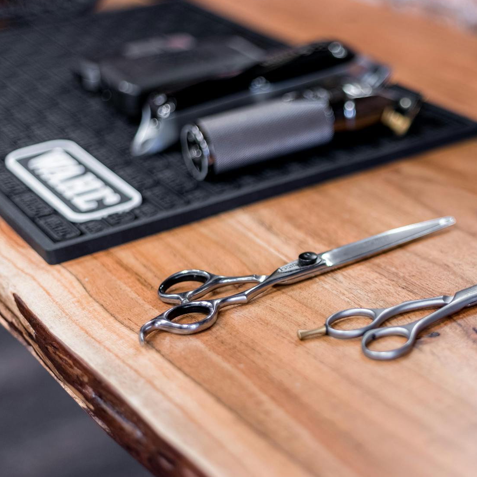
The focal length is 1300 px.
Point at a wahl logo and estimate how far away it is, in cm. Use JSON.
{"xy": [72, 180], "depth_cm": 76.9}
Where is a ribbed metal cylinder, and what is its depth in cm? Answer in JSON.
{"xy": [255, 134], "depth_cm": 77.3}
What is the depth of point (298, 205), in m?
0.76
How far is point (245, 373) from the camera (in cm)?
62.3
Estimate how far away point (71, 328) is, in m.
0.66
